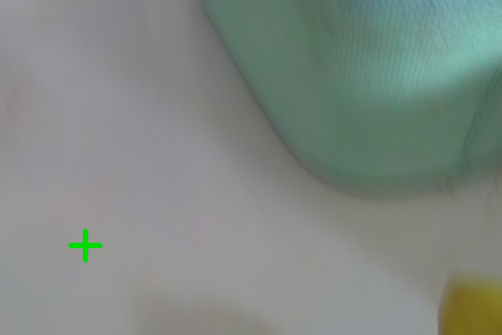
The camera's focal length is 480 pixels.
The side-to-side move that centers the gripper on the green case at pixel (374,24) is 4.4 cm right.
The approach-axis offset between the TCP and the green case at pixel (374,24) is 5.1 cm.
